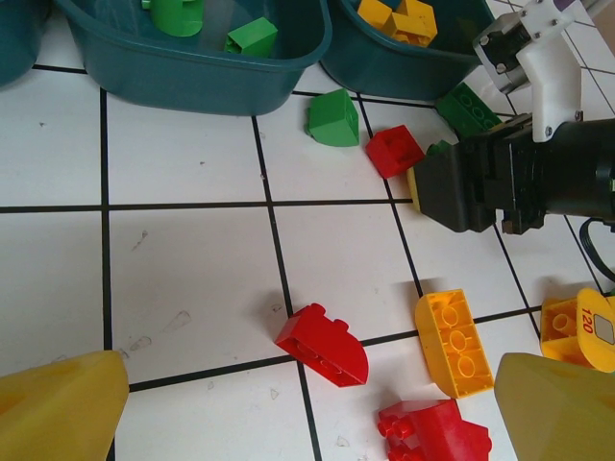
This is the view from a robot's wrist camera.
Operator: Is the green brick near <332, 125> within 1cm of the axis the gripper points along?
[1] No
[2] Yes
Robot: [1] No
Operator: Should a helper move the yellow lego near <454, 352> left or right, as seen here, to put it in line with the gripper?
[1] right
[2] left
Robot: [2] left
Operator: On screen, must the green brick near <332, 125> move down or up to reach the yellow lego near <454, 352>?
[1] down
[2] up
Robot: [1] down
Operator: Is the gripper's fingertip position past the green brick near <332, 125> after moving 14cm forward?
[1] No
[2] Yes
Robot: [1] No
